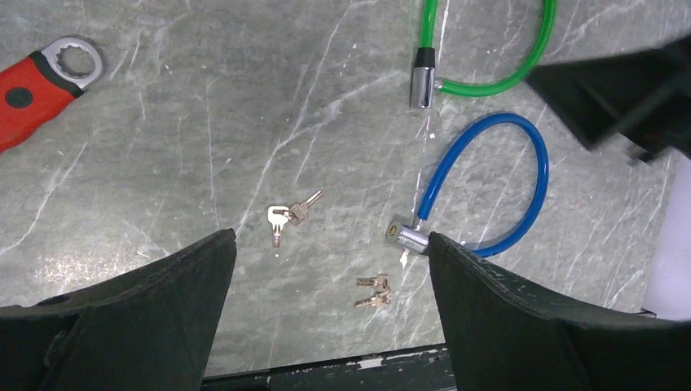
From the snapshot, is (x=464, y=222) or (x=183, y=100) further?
(x=464, y=222)

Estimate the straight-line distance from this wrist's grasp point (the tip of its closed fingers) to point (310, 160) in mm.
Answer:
190

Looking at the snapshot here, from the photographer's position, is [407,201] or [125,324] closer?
[125,324]

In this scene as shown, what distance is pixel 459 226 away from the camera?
1.408ft

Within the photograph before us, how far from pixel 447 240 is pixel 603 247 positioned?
60.8cm

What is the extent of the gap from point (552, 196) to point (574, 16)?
9.45 inches

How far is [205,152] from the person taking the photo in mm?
289

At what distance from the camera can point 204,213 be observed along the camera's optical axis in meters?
0.30

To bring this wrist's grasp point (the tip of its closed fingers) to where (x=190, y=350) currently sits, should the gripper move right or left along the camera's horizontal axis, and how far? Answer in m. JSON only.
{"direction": "left", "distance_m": 0.041}

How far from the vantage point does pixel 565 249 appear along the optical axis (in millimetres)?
536

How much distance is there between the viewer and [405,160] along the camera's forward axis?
1.237 ft

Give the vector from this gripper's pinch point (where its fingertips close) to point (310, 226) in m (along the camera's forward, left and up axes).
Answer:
(0.193, 0.027, -0.011)

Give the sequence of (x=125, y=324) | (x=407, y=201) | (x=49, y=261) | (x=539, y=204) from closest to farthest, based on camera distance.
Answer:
1. (x=125, y=324)
2. (x=49, y=261)
3. (x=407, y=201)
4. (x=539, y=204)

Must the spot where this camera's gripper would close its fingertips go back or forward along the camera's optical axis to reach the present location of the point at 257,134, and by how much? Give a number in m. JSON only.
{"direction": "forward", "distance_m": 0.156}

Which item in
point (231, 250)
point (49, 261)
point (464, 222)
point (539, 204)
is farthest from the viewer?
point (539, 204)

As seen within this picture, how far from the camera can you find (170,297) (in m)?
0.10

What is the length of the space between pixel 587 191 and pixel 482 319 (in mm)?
559

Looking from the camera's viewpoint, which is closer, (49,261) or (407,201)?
(49,261)

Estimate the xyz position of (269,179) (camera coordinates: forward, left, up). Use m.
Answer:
(0.316, 0.068, 0.016)

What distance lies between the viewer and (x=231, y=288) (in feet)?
1.05

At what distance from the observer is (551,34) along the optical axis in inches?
17.44

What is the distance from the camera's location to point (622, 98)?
8.72 inches

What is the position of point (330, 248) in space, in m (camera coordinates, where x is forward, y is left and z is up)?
(0.356, 0.014, -0.051)

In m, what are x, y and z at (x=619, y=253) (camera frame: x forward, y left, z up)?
(0.612, -0.484, -0.099)

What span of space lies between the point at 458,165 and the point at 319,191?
17.6 cm

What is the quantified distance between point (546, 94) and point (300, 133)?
0.20 m

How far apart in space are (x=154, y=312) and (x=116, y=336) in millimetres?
14
